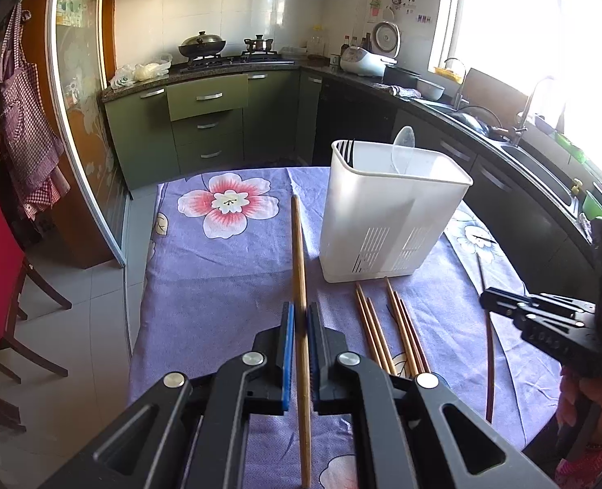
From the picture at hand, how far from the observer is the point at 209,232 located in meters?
0.342

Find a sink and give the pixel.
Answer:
[535,165]

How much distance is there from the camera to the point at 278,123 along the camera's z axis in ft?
5.231

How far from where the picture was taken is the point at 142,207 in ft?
4.689

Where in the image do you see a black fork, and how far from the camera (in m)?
[348,149], 0.226 m

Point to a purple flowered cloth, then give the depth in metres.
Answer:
(219,275), 0.293 metres

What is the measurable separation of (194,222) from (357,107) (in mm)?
1051

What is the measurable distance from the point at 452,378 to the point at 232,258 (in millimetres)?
309

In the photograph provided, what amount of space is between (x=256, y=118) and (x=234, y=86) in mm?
315

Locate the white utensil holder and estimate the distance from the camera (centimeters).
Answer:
(386, 214), 22.0 centimeters

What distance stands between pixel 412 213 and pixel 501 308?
12.4 cm

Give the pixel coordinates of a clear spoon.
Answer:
[403, 149]

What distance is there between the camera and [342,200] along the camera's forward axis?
0.211 m

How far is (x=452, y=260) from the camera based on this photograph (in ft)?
1.126

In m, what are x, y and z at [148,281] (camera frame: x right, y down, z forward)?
(-0.194, 0.047, 0.276)

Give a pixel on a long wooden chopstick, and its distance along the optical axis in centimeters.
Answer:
(297, 251), 14.8 centimeters

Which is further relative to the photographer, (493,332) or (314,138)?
(314,138)

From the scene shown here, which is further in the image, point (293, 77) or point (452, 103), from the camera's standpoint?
point (293, 77)

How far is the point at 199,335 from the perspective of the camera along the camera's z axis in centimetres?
23.8

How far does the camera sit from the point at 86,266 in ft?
3.415

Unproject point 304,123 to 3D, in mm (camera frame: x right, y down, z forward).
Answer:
(27, -818, 1563)

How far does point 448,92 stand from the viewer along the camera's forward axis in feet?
3.514

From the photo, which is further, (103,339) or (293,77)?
(293,77)
